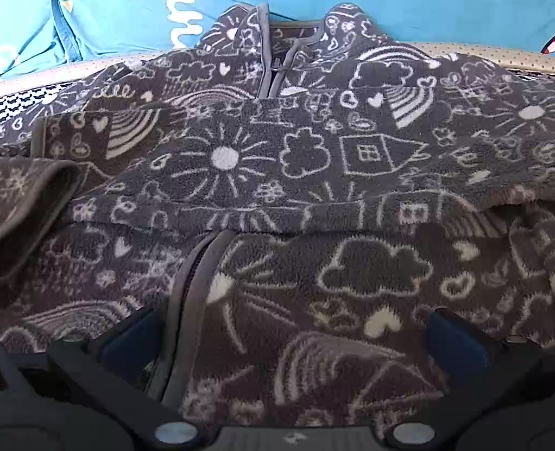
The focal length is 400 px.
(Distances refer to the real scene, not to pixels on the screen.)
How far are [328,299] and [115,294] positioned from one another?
92mm

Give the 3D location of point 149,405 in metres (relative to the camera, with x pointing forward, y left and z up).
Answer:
(0.064, 0.023, -0.032)

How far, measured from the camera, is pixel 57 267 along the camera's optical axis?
0.579 feet

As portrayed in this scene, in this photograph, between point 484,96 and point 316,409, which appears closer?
point 316,409

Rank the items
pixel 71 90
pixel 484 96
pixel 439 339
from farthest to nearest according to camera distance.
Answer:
pixel 71 90 > pixel 484 96 > pixel 439 339

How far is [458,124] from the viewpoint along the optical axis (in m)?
0.215

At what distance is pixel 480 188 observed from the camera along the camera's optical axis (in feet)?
0.476

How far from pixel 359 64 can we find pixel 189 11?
0.215 metres

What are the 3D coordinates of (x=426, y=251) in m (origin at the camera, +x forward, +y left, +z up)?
(0.164, -0.063, -0.011)

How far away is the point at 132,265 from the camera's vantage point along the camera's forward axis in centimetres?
18.1

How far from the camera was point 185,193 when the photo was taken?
0.660ft

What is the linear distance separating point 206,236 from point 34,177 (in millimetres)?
108

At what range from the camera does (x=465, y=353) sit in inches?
3.71

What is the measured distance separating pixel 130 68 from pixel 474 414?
35.9cm

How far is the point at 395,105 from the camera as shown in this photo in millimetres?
235

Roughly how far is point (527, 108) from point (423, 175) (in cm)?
9.8

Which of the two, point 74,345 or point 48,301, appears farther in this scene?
point 48,301

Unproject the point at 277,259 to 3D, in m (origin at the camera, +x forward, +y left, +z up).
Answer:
(0.164, 0.000, -0.014)

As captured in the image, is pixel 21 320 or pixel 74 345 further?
pixel 21 320

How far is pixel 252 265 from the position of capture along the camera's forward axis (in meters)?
0.162

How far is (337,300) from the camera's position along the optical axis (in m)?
0.152

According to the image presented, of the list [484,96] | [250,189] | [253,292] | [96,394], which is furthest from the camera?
[484,96]

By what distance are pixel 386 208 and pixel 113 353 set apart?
11.4cm
